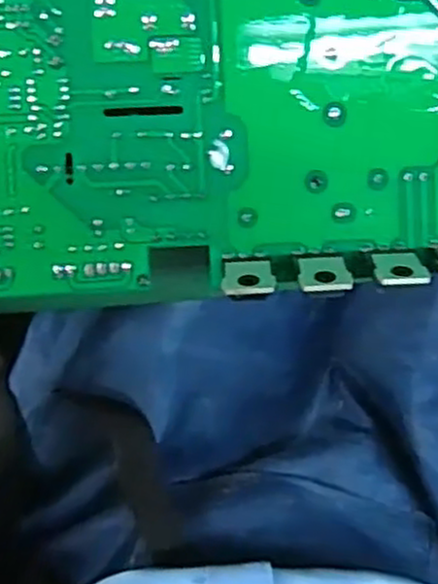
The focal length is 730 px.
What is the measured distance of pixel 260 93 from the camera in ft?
0.74

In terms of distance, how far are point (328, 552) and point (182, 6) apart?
0.29 m

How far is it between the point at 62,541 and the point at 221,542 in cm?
9.0

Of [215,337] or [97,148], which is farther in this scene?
[215,337]

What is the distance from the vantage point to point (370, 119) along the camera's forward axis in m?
0.23

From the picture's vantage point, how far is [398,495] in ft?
1.36

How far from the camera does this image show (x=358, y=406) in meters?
0.45

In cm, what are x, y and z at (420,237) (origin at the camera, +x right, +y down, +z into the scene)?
(6.7, -1.8, 23.8)

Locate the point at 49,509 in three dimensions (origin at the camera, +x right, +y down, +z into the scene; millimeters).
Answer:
(-90, 112, 424)

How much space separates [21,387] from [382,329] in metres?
0.24

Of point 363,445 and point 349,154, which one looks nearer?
point 349,154

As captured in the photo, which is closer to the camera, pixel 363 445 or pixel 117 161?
pixel 117 161

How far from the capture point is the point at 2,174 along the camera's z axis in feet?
0.76

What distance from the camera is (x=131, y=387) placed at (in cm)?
42.2

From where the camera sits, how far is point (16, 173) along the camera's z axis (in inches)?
9.14

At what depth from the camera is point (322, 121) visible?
0.754 ft

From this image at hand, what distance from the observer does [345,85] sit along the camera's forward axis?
227 millimetres

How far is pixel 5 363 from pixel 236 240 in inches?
13.04

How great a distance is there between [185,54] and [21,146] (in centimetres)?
5.9

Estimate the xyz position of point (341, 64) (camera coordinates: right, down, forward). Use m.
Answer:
(0.040, -0.073, 0.225)

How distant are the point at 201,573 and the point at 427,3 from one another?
0.25 m
